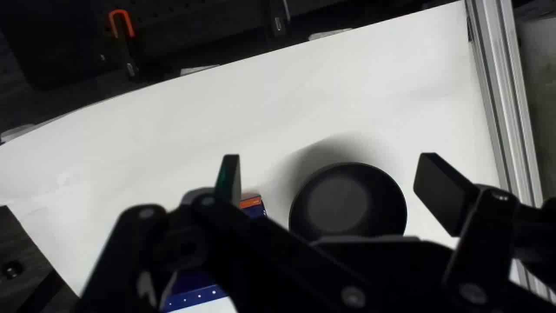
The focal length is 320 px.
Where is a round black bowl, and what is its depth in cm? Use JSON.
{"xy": [347, 200], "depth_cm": 49.9}
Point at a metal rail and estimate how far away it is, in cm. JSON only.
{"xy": [504, 87], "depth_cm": 44.2}
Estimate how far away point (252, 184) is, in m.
0.497
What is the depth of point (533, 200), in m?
0.459
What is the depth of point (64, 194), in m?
0.493
